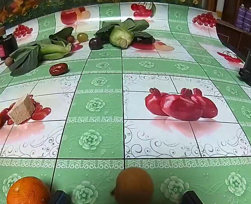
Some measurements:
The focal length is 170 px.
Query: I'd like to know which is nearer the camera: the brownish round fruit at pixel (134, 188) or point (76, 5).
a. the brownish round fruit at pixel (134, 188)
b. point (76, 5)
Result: a
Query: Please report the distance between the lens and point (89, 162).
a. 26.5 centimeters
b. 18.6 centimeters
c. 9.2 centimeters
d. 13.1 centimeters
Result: d
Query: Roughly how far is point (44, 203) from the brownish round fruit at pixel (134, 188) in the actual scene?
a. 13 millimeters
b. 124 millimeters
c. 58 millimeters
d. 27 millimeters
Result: c
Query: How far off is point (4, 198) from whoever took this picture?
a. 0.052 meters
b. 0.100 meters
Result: b
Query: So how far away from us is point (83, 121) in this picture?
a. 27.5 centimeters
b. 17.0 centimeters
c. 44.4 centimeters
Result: b
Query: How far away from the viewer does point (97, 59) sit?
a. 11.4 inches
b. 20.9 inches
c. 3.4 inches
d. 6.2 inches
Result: a
